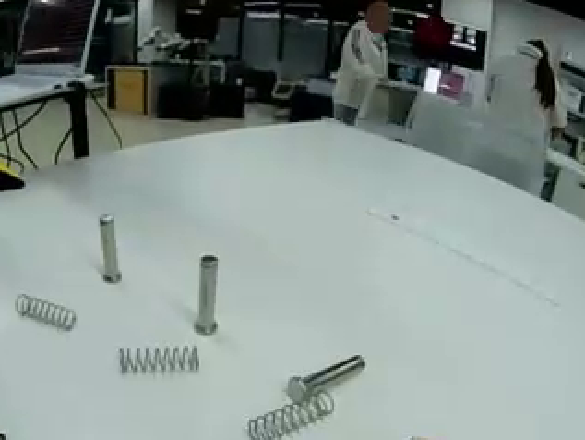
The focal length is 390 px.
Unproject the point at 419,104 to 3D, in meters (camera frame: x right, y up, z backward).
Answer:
(0.453, 0.399, -1.268)

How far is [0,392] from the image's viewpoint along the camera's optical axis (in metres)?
0.17

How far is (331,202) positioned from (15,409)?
46.8cm

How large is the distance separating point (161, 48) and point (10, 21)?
2.42 metres

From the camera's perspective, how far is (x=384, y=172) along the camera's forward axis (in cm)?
76.5

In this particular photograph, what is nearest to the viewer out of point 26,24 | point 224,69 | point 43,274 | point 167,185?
point 43,274

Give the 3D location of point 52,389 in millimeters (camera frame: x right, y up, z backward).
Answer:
(-144, -103, -190)

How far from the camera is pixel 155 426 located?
0.19m

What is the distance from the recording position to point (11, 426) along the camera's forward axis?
0.16 metres

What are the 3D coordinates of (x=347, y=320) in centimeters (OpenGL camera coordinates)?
(4.7, -8.0, -31.3)

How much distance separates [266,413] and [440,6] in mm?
6501

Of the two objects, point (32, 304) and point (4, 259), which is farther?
point (4, 259)

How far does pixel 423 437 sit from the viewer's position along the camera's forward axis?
21.2 centimetres

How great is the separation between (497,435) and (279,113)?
5.81 meters

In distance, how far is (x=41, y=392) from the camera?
0.607 feet

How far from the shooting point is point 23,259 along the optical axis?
12.25 inches

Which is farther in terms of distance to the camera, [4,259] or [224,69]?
[224,69]

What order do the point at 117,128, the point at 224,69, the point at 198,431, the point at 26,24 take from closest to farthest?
the point at 198,431 < the point at 26,24 < the point at 117,128 < the point at 224,69

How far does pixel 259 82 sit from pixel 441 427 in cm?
619.0

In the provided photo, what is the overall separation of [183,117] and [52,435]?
536.5 centimetres

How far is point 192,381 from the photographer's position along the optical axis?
22.5 cm

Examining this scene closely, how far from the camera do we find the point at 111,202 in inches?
18.02

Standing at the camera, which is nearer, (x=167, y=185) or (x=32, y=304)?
(x=32, y=304)
